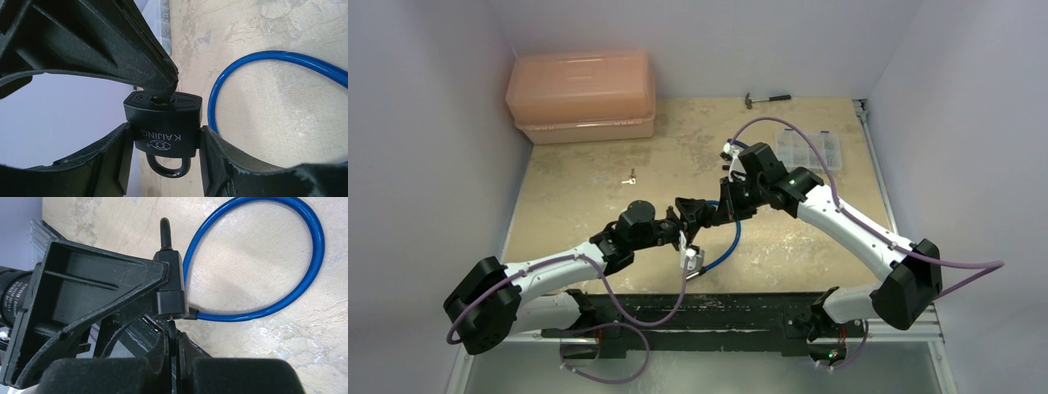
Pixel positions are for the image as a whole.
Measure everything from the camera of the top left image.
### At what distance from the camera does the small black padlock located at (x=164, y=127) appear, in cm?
about 12.2 centimetres

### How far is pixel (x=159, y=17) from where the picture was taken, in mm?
about 486 millimetres

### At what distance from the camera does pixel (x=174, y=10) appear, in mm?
about 488 millimetres

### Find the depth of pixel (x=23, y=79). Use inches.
about 6.7 inches

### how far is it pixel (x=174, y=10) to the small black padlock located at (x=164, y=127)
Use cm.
about 45.3 centimetres

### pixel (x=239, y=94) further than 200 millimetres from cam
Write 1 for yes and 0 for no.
1

